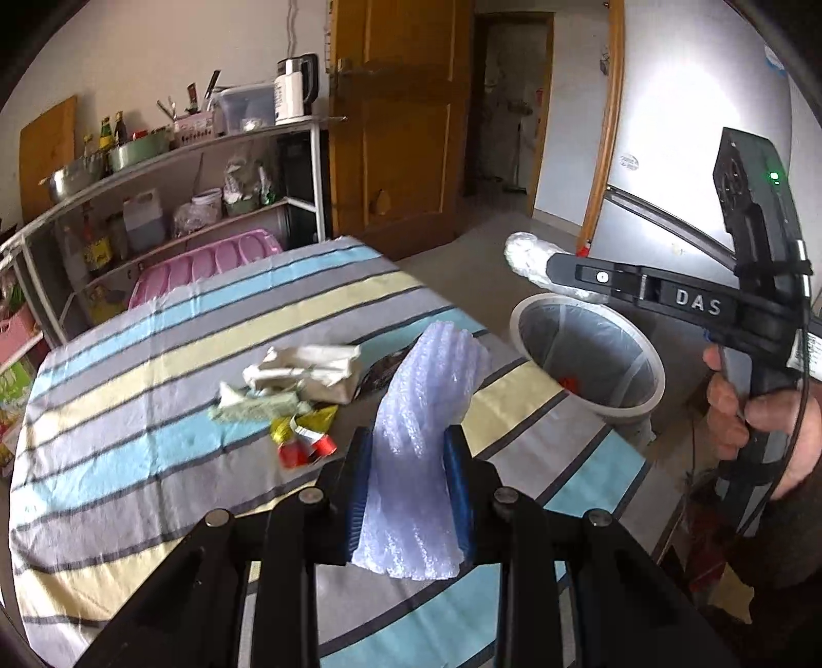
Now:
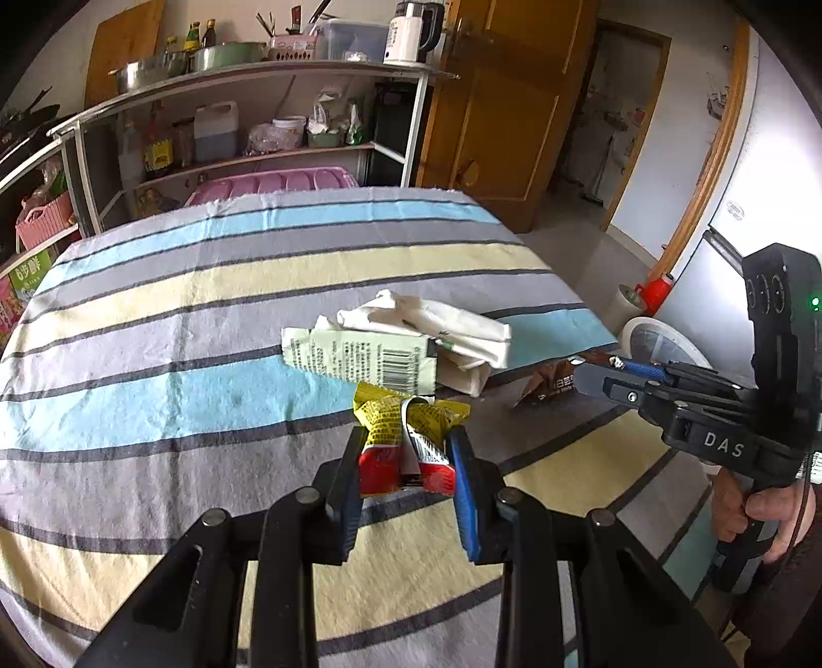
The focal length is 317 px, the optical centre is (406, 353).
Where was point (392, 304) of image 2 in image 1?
[274, 357]
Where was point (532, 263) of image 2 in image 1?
[404, 284]
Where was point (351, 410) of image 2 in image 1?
[259, 430]
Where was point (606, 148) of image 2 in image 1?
[517, 136]
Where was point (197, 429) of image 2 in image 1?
[170, 463]
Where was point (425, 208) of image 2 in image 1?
[314, 263]
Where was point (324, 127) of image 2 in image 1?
[238, 195]
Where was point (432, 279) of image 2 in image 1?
[314, 325]
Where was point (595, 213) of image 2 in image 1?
[520, 202]
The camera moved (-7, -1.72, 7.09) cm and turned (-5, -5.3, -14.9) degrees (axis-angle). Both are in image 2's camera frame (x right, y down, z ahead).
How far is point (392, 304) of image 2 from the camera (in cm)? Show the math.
Same point in image 1: (274, 357)
Lens distortion: too large to triangulate
Depth by eye: about 17.0 cm
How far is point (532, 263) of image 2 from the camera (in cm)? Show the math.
Same point in image 1: (404, 284)
Lens distortion: too large to triangulate
Depth by eye: about 29.2 cm
